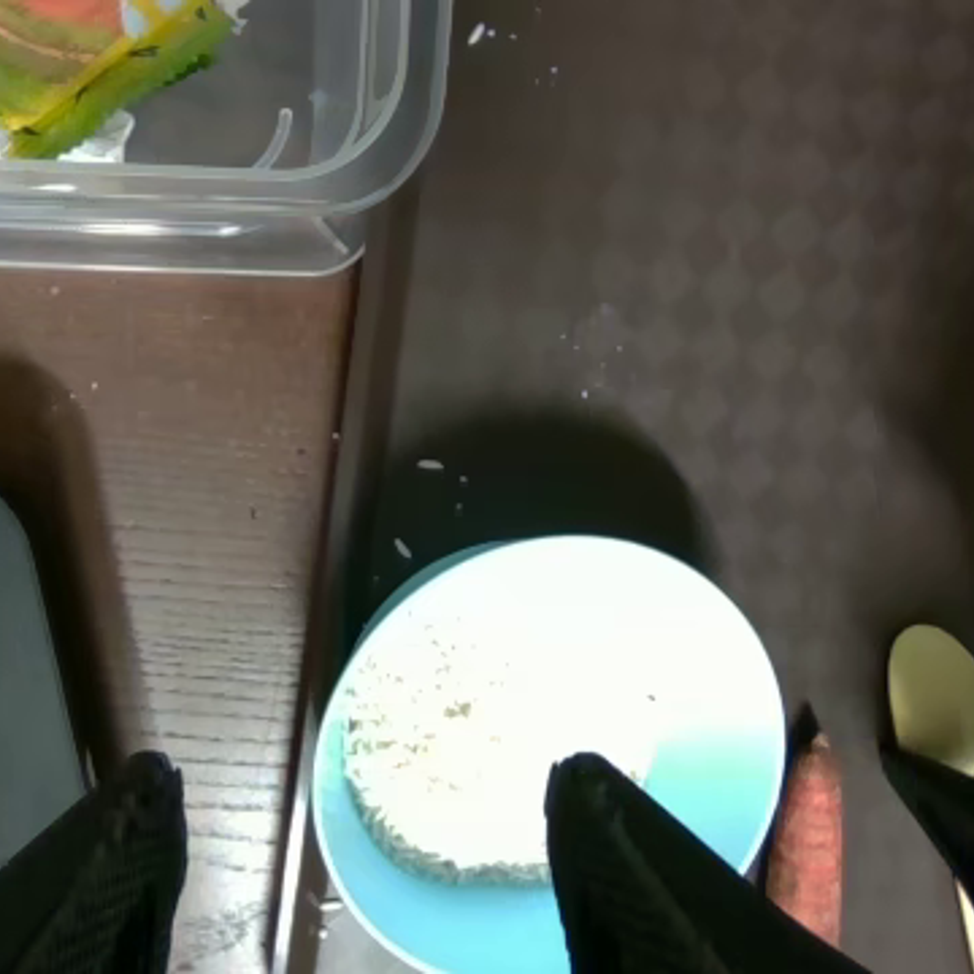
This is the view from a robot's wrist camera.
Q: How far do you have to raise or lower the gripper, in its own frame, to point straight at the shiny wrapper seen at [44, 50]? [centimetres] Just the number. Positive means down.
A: -7.4
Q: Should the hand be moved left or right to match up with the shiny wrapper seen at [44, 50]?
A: left
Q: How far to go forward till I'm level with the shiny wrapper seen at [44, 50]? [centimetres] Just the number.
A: 12.5
